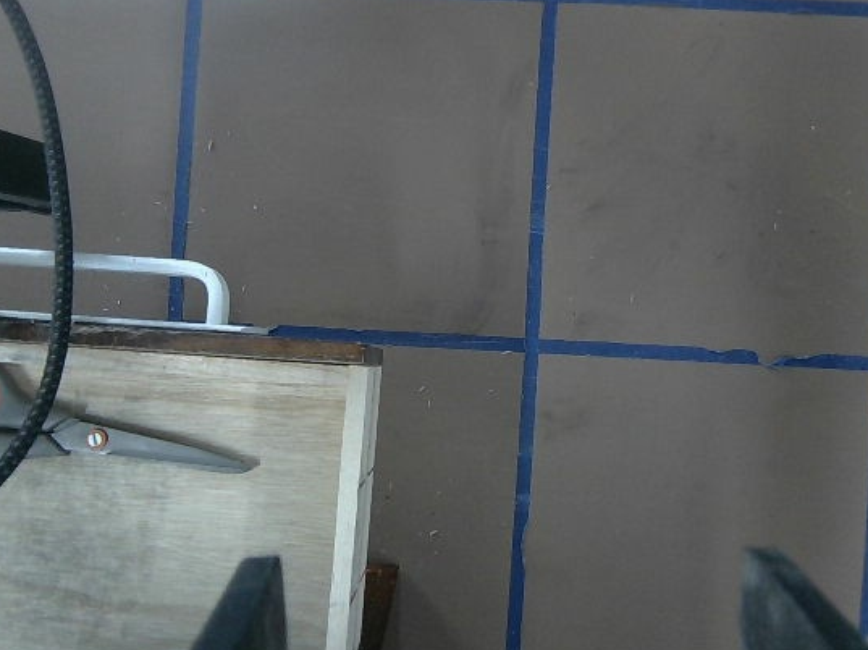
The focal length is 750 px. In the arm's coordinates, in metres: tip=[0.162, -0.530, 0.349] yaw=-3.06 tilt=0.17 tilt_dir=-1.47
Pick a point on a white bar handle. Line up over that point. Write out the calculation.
White bar handle: pixel (18, 256)
Going straight down, the gripper lands at: (477, 418)
Error right in the picture ~ -0.226 m
Error up in the picture ~ 0.099 m
Picture right, in the arm's axes = (cos(yaw), sin(yaw)) = (cos(-3.06), sin(-3.06)) = (-0.997, -0.082)
Picture up, in the arm's axes = (-sin(yaw), cos(yaw)) = (0.082, -0.997)
Move = error right * picture right + error up * picture up = -0.226 * (-0.997, -0.082) + 0.099 * (0.082, -0.997) = (0.233, -0.080) m
New position = tip + move = (0.162, -0.530) + (0.233, -0.080) = (0.395, -0.610) m
Length of the move = sqrt(0.233**2 + (-0.080)**2) = 0.246 m
Already lined up (within 0.02 m)? 0.246 >= 0.02, so no
